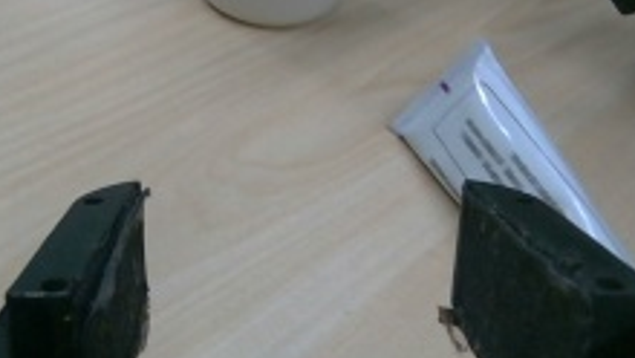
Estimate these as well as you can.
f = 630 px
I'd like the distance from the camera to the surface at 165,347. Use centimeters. around 17.0 cm
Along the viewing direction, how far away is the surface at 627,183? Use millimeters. around 254 mm
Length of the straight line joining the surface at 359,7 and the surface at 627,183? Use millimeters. around 144 mm
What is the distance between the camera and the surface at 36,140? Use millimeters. around 214 mm
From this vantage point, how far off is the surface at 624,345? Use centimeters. around 7.3 cm
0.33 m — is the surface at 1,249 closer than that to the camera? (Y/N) Y
